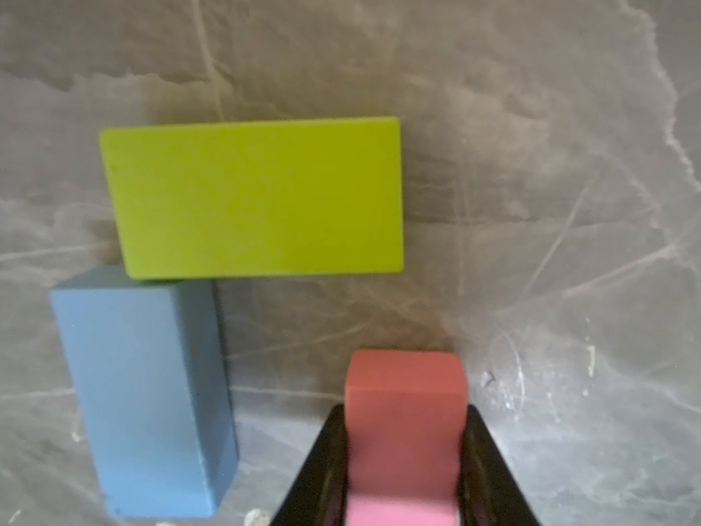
Input: Suppose this photo were printed on window glass so it reads correctly from indoors. Seen from indoors, is the blue block located at (143, 389) to the left or right of the pink block located at (405, 389)?
Output: left
Input: With x increasing to the right across the image, is the x-coordinate of the blue block located at (143, 389) greater than that of the pink block located at (405, 389)?
Output: no
